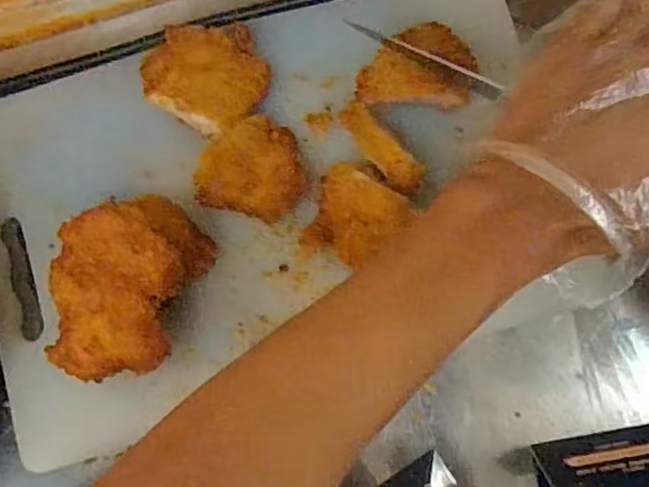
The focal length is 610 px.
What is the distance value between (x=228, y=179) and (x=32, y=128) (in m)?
0.137

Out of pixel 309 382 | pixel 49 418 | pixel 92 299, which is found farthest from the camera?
pixel 49 418

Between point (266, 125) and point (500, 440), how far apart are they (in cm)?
22.7

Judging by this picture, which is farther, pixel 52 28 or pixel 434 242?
pixel 52 28

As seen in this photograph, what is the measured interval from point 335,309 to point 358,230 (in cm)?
10.8

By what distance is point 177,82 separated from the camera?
0.350m

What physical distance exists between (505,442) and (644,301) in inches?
4.46

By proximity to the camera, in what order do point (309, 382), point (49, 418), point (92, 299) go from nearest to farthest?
point (309, 382)
point (92, 299)
point (49, 418)

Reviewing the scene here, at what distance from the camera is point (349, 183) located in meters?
0.339

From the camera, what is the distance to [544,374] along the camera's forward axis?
357 millimetres

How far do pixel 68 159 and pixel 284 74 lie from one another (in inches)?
5.80

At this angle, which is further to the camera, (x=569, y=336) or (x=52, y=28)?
(x=52, y=28)

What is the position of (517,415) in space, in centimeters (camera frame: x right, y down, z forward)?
(11.1, 9.9, 35.6)

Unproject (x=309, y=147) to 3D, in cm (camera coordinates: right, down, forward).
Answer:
(-0.9, -5.8, 36.9)

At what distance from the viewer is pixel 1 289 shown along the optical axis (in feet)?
1.237

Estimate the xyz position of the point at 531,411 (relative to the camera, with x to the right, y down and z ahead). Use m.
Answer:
(0.119, 0.097, 0.356)

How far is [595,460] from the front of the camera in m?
0.324

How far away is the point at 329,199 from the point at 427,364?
0.142 meters

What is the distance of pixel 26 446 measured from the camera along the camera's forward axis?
1.184ft

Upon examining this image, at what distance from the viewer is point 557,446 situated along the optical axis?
1.122 feet

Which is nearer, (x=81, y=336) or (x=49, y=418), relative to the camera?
(x=81, y=336)

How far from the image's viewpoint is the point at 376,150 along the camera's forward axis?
1.122 feet

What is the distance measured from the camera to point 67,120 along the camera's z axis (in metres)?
0.382
